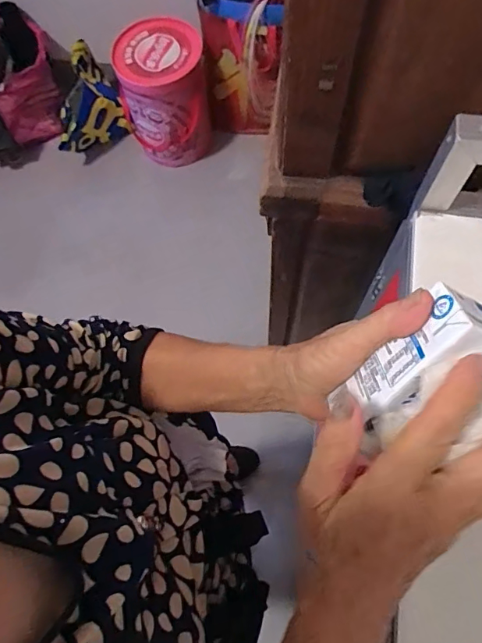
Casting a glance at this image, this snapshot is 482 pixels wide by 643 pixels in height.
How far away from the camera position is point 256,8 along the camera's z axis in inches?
49.97

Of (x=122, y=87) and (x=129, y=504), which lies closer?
(x=129, y=504)

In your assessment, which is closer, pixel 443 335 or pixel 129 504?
pixel 443 335

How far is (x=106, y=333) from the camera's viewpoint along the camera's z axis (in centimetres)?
39.2

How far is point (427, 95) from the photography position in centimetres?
39.0

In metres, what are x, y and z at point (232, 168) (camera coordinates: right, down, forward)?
(-0.030, -0.552, 1.717)

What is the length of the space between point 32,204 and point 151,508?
170.9cm

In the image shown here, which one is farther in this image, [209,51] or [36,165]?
[36,165]

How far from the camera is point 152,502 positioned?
342mm

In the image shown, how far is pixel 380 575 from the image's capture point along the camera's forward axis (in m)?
0.227

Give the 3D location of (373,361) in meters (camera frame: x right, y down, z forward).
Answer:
(0.080, 0.024, 0.288)

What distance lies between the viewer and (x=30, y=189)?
1.739 meters

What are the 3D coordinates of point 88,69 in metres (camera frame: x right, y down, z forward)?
(-0.493, -0.816, 1.533)

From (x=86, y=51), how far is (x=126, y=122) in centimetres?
23.8

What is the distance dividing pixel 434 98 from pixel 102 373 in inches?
13.83

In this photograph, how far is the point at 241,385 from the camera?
0.349 m

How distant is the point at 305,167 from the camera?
0.497 metres

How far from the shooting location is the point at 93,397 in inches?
14.71

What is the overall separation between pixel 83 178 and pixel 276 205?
140.0 centimetres

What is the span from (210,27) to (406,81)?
119.9 centimetres

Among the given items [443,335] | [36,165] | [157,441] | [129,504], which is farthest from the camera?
[36,165]

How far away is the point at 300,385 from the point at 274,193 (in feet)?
0.855

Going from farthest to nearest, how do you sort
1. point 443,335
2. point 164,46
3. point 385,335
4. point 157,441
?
point 164,46, point 157,441, point 385,335, point 443,335
